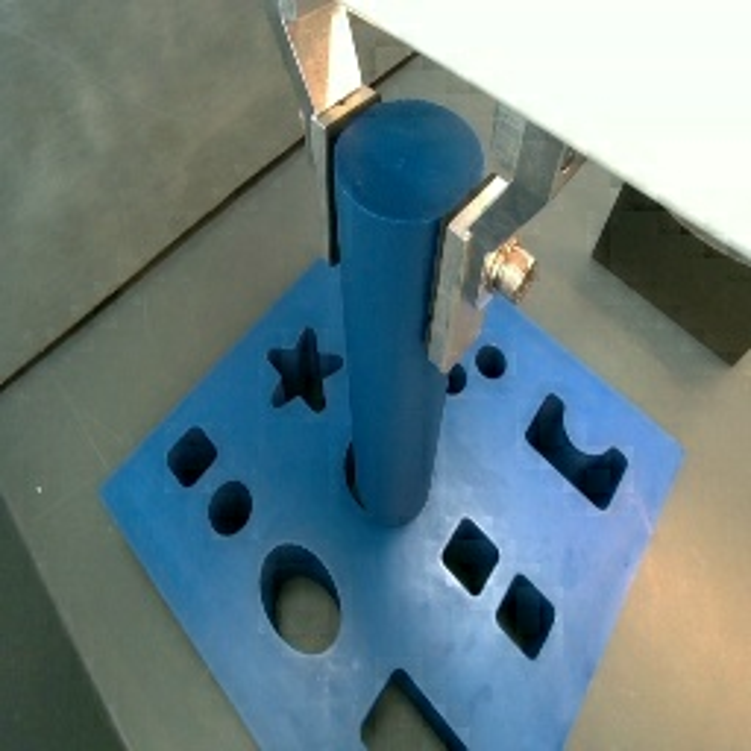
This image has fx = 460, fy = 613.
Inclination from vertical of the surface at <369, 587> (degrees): 90°
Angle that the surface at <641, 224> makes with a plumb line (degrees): 1°
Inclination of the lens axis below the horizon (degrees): 57°
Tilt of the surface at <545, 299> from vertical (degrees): 90°
